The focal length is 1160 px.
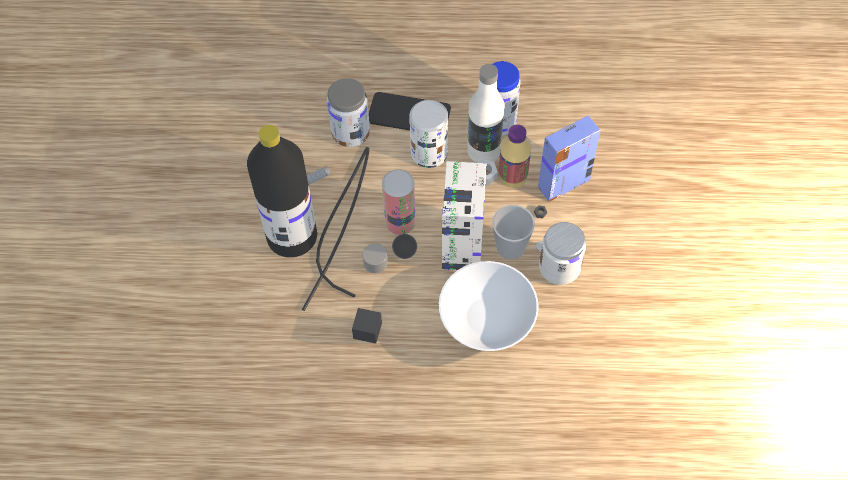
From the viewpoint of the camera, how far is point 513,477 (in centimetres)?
178.5

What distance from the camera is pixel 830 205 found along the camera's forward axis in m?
2.015

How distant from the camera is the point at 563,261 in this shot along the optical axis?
6.145 feet

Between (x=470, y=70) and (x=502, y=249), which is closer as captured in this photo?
(x=502, y=249)

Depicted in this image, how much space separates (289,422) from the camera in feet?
6.012

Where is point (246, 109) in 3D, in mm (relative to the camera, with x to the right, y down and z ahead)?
(-326, -240, 2128)

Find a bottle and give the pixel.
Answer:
[485,117]

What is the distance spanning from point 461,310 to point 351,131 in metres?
0.380

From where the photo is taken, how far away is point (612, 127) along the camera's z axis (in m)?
2.100

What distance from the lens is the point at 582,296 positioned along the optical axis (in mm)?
1935

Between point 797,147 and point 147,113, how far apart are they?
3.870 ft

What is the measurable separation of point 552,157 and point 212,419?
0.695 metres

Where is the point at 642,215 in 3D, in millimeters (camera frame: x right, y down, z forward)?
(379, -43, 2009)

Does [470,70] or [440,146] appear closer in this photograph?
[440,146]

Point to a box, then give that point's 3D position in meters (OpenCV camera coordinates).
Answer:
[568, 158], at (0.241, -0.136, 1.927)

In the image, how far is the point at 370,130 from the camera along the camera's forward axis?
6.897 ft

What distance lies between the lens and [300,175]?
70.59 inches

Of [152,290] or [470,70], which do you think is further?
[470,70]

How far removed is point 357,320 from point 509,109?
464 millimetres
